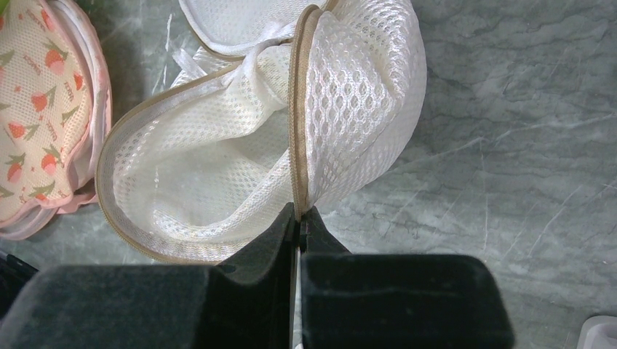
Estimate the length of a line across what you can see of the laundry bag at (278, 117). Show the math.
Actual span: about 19.2 cm
Opposite edges: (101, 207), (422, 44)
Span in the image = sqrt((422 - 101)^2 + (207 - 44)^2) = 360 px
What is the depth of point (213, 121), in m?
0.188
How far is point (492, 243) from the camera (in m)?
0.191
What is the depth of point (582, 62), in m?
0.164
